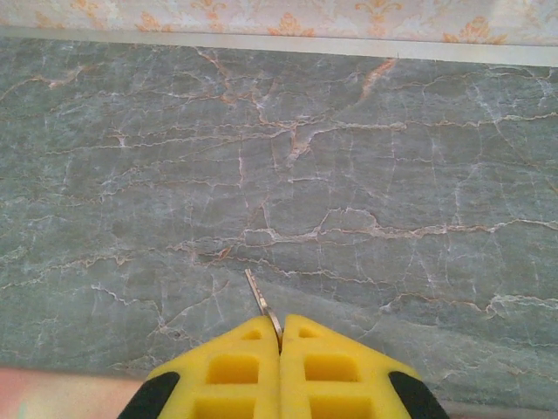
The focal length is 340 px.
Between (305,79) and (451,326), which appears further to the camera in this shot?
(305,79)

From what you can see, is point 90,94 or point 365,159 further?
point 90,94

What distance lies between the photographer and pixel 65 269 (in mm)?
221

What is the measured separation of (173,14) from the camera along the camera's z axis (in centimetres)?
31.0

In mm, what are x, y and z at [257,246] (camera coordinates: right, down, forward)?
(-15, 23, 200)

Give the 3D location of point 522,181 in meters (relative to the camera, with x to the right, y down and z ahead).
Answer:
(0.131, -0.014, 0.184)

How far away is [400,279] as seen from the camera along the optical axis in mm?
177

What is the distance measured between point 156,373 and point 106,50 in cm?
33.4

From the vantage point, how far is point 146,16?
0.321 meters

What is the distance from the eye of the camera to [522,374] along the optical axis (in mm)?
149

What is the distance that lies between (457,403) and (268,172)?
15.7cm

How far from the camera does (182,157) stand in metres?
0.240

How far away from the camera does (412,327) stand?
166 millimetres

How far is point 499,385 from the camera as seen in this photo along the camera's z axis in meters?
0.149

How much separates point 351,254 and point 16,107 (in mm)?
322

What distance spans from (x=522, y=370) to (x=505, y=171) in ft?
0.333

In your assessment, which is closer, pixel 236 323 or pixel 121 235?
pixel 236 323
